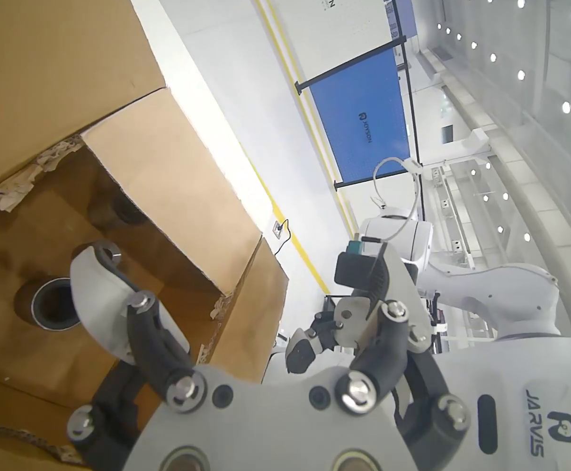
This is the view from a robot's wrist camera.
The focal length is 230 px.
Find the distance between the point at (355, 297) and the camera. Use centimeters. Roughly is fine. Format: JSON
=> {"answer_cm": 29}
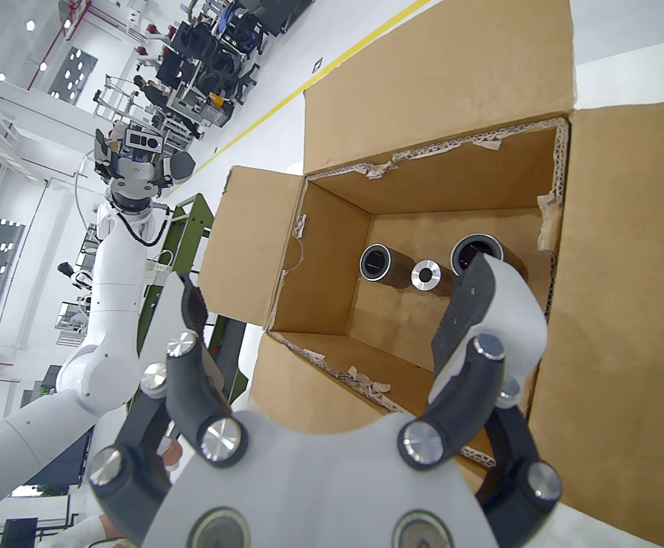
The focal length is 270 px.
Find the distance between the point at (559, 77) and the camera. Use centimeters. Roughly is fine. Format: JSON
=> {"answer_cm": 15}
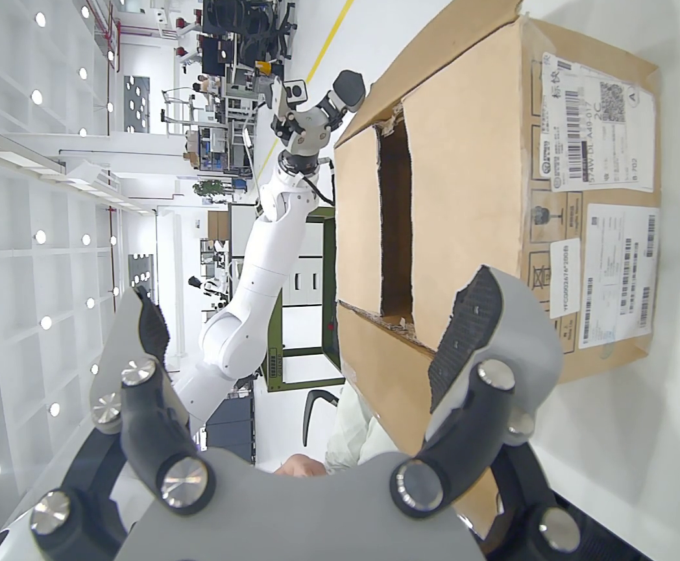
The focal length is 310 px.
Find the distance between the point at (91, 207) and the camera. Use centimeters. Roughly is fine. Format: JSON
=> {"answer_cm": 561}
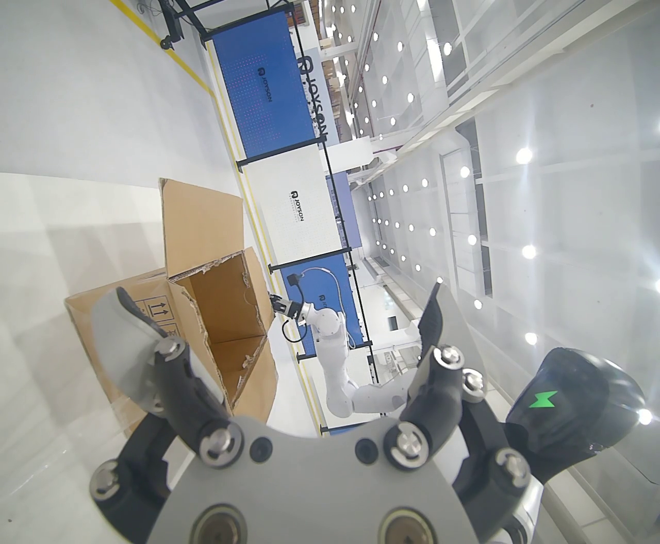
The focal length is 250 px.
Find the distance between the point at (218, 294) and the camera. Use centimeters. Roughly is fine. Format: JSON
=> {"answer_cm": 62}
